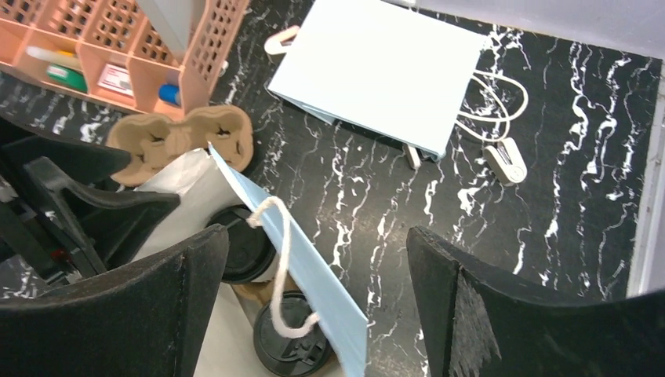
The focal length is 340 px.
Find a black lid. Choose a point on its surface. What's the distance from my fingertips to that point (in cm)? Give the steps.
Where the fingertips would meet: pixel (315, 232), depth ~ 14.9 cm
Black lid: pixel (250, 257), depth ~ 35.6 cm
Forward = object depth - fingertip depth = 35.6 - 14.9 = 20.7 cm
Right of the fingertips ~ -7.9 cm
Down from the fingertips ~ 5.1 cm
Distance = sqrt(forward**2 + right**2 + down**2) = sqrt(20.7**2 + (-7.9)**2 + 5.1**2) = 22.7 cm
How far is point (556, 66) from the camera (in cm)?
52.2
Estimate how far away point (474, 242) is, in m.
0.48
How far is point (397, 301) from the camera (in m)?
0.48
